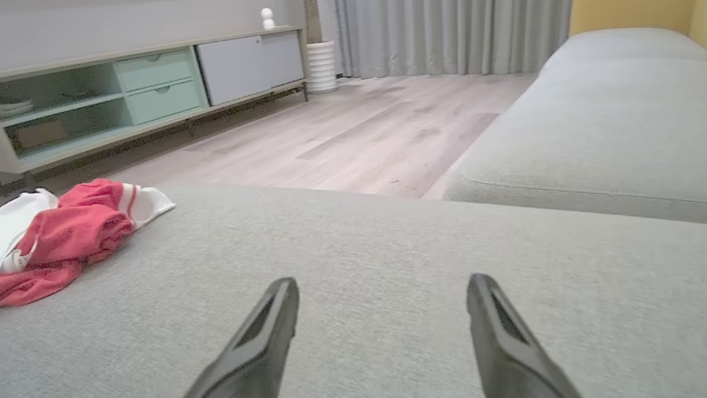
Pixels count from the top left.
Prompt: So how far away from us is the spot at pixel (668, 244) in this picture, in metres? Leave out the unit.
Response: 0.312

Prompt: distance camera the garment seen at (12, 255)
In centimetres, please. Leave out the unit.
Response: 35.9

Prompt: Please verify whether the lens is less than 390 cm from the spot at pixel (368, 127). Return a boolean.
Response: True

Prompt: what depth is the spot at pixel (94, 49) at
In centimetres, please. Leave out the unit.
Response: 227.1

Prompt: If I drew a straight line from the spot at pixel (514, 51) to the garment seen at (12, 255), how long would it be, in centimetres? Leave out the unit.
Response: 363.0

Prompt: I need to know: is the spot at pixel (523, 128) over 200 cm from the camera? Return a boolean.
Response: False

